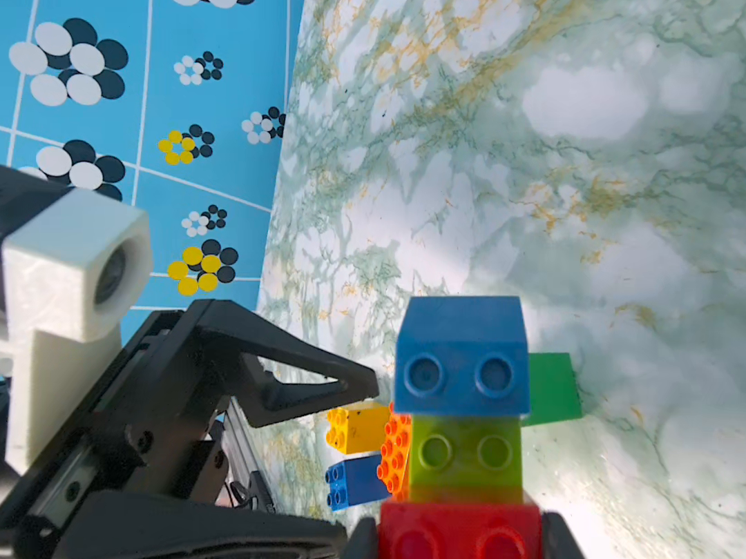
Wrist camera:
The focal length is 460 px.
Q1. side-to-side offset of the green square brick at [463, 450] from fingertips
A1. Right by 0.4cm.

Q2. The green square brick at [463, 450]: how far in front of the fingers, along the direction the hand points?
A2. Approximately 1.4cm.

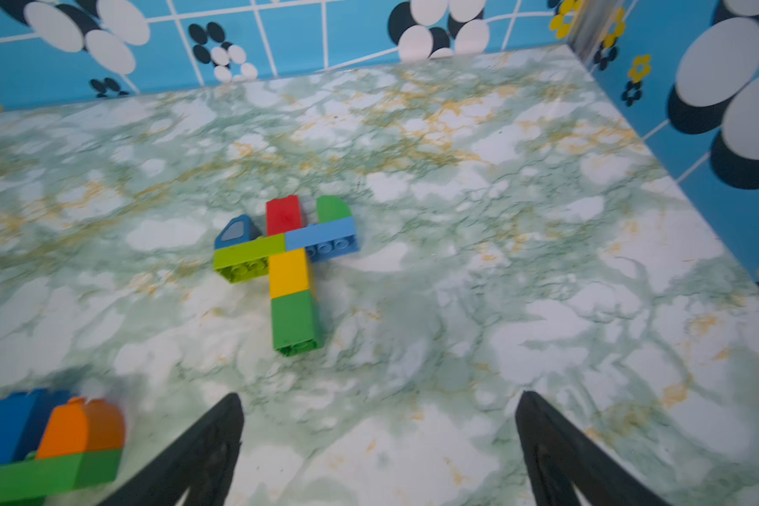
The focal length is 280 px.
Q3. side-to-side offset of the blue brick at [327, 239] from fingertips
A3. Left by 4.2cm.

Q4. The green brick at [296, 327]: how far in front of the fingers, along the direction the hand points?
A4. Approximately 10.3cm.

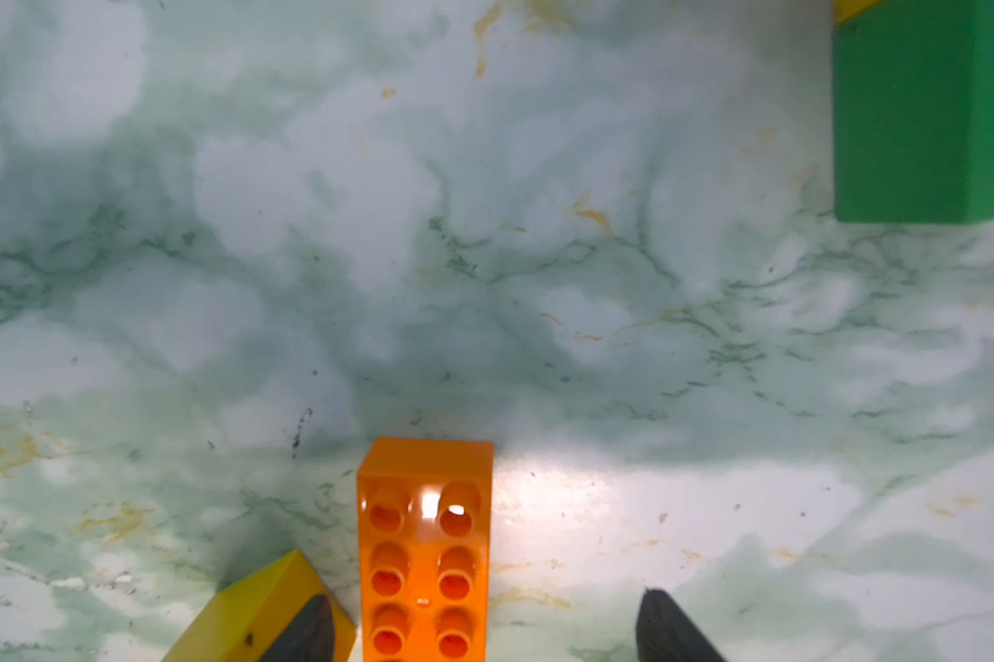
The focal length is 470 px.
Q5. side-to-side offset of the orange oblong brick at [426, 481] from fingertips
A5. Left by 1.1cm.

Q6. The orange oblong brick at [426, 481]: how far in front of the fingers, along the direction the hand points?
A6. Approximately 2.0cm.

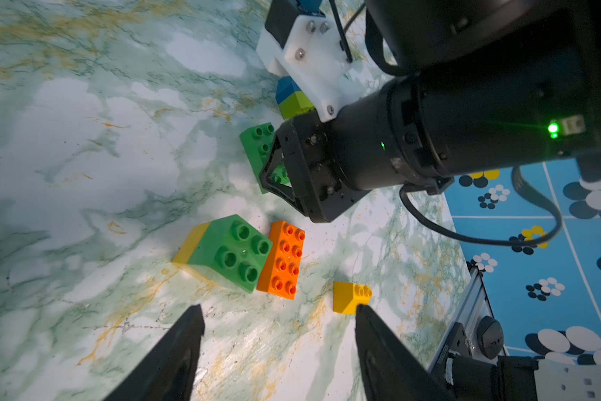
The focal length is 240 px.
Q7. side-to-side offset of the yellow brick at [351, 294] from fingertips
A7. Right by 8.6cm.

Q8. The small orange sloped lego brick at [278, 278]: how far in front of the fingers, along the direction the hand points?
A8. Approximately 9.3cm.

